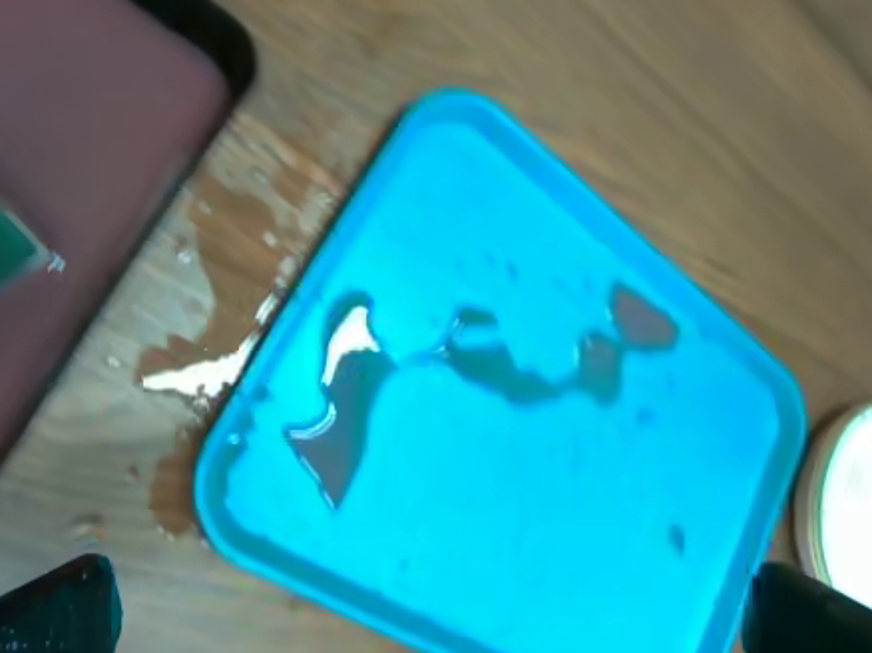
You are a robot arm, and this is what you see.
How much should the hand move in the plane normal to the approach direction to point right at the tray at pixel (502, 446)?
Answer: 4.5cm right; 15.8cm down
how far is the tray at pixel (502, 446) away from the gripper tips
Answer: 32.0cm
